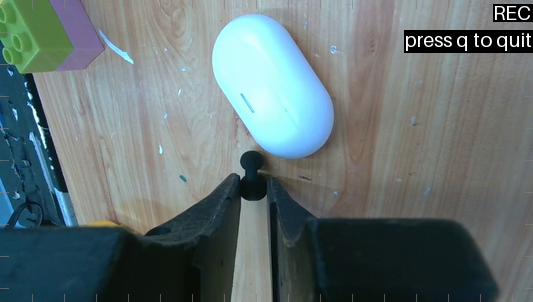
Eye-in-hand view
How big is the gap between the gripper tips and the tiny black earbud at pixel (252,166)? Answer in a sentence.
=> The gap is 1 cm.
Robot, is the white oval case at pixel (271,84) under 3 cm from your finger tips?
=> No.
